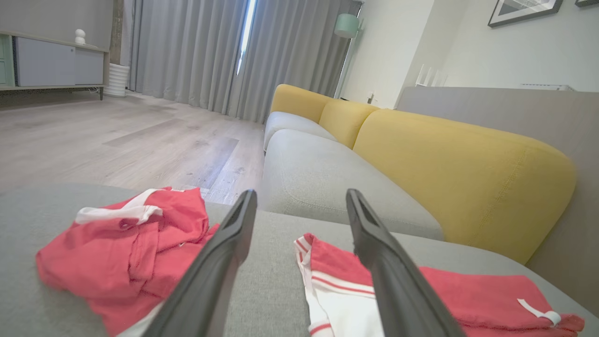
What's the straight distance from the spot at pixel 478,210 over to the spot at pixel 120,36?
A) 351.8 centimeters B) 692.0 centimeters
A
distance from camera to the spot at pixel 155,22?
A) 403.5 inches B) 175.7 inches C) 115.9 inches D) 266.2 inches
C
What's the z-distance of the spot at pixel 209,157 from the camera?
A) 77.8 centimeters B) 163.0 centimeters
B
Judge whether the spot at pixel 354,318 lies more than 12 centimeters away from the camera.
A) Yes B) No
A
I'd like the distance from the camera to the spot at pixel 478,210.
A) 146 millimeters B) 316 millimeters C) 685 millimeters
C
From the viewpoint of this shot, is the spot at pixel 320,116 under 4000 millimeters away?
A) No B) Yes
B
